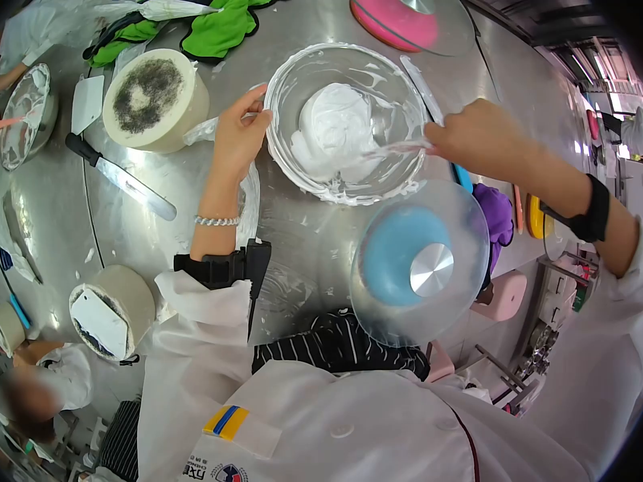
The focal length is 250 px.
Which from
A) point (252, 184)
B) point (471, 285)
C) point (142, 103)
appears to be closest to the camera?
point (142, 103)

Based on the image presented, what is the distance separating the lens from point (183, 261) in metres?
0.244

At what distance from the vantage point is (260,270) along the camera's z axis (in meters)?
0.285

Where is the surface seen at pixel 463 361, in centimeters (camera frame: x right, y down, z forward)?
(164.7, 134.5, 223.6)

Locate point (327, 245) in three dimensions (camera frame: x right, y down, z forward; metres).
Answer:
(0.010, 0.008, 0.421)

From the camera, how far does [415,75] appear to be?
15.00 inches

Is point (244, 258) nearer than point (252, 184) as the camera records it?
Yes

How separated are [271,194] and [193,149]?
0.157 metres

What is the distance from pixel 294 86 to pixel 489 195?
43.6 centimetres

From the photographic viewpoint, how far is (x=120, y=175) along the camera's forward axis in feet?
1.014

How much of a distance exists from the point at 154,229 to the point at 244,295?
22.1 cm

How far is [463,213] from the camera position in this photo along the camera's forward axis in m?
0.396

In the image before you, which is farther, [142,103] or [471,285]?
[471,285]

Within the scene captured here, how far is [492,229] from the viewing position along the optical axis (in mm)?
444

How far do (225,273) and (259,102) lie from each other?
0.212 m

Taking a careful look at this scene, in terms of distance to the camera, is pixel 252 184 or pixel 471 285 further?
pixel 471 285

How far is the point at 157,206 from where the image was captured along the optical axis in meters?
0.340

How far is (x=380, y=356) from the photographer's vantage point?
14.03 inches

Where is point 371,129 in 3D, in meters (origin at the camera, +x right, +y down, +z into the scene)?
(0.086, -0.188, 0.381)

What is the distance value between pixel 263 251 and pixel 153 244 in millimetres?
227

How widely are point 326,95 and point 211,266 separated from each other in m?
0.301

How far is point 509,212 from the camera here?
429 millimetres

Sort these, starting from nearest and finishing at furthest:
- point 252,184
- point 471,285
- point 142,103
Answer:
point 142,103 < point 252,184 < point 471,285
